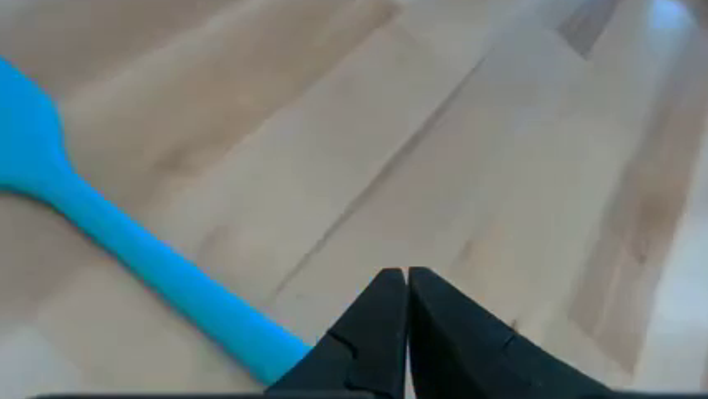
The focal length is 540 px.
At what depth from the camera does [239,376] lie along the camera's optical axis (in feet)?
0.51

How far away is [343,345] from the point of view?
70 mm

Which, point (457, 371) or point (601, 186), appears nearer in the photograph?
point (457, 371)

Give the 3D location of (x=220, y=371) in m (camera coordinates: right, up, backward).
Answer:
(-0.038, -0.049, -0.153)

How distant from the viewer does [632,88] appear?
30.8 cm

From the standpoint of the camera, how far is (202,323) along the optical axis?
153 millimetres

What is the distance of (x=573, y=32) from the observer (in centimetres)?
30.6

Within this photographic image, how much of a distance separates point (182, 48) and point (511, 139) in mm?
147

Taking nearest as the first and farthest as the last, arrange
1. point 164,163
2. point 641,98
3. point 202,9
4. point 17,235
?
point 17,235 < point 164,163 < point 202,9 < point 641,98

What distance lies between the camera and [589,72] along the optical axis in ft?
0.97

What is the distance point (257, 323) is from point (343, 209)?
5.4 centimetres

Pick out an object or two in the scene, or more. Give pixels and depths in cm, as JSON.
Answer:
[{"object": "handle", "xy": [184, 293], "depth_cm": 15.4}]

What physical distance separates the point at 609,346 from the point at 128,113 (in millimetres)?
204

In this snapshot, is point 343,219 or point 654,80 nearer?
point 343,219

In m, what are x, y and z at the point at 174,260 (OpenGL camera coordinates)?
(-0.052, -0.018, -0.157)

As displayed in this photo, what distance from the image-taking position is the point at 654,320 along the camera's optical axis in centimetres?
23.6

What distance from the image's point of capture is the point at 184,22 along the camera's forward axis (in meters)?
0.20

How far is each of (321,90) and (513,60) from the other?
11.5 cm
